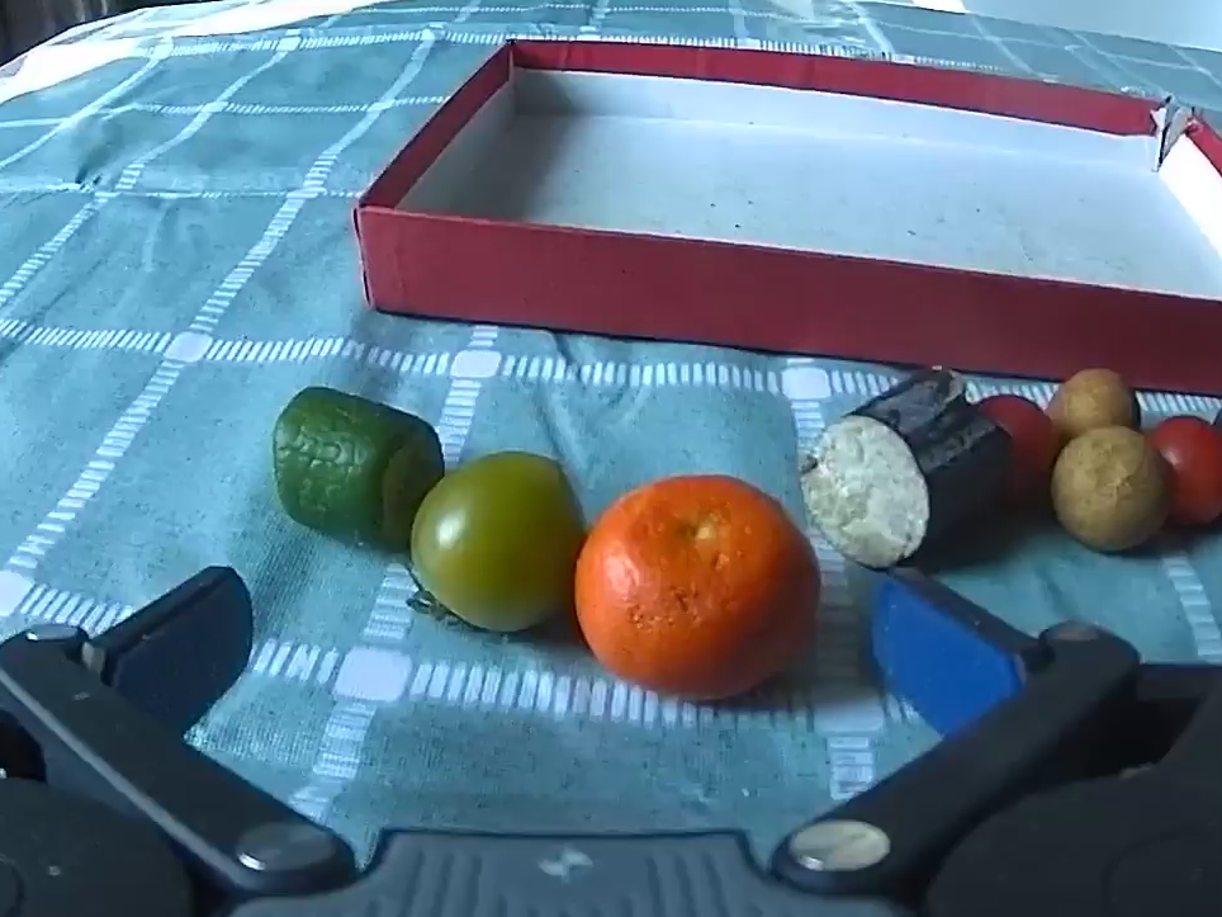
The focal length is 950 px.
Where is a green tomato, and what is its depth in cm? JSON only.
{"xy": [497, 537], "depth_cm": 17.0}
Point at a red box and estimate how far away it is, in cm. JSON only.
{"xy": [814, 204], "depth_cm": 33.8}
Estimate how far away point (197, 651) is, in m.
0.11
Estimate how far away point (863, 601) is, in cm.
18.7
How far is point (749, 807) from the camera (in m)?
0.15
